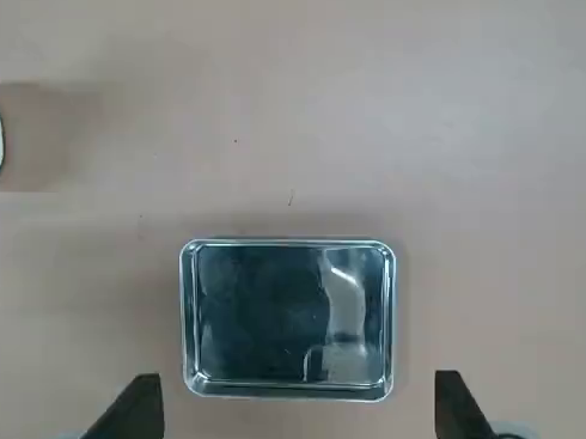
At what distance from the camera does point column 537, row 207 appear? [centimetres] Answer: 53.4 cm.
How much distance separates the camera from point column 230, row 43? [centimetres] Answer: 56.2 cm.
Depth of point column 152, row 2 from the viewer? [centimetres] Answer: 56.9 cm.
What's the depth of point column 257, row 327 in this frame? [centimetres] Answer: 59.7 cm.
